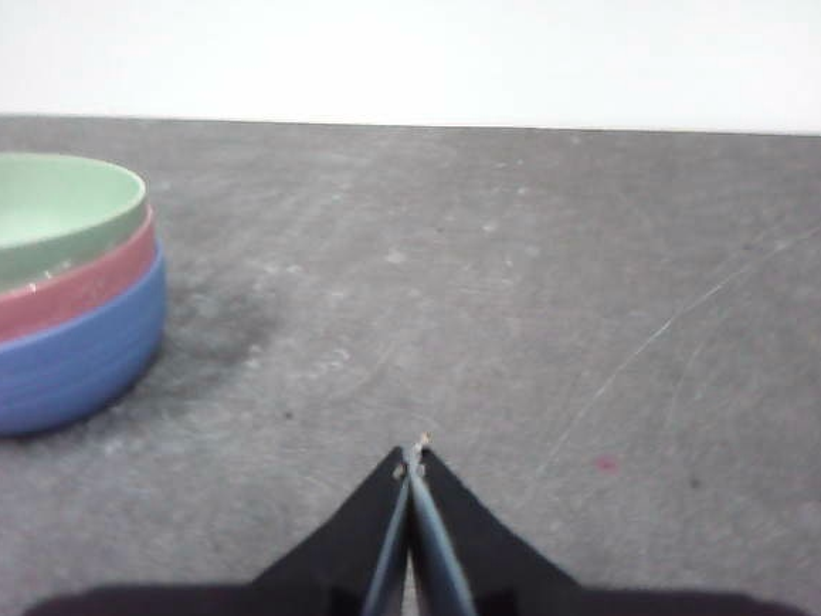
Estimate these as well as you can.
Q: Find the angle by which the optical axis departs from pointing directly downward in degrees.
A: 59
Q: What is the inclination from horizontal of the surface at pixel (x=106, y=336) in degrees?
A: 78
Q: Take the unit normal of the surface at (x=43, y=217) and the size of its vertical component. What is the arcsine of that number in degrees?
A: 12
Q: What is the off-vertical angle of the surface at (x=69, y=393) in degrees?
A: 27
